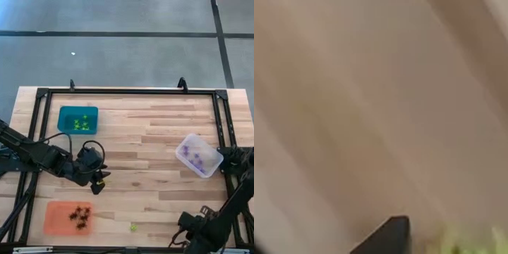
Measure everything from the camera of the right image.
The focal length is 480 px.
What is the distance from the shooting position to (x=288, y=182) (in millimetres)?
144

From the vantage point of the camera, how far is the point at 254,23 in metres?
0.13

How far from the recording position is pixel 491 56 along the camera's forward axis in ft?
0.41

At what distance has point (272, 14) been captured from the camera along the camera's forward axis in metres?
0.13

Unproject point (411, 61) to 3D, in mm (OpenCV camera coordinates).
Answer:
(9, -17, 129)

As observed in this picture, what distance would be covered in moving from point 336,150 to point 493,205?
1.93 inches

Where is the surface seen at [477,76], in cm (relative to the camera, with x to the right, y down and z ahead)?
(2.6, -1.4, 12.8)

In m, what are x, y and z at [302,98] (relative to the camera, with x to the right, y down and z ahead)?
(-0.021, -0.008, 0.135)

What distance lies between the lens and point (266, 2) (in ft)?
0.42

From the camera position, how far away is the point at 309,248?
150 millimetres

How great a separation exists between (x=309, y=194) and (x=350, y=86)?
0.04 m

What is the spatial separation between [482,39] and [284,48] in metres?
0.05

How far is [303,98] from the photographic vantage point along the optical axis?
135 millimetres

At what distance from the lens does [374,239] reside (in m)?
0.09

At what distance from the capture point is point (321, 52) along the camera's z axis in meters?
0.13
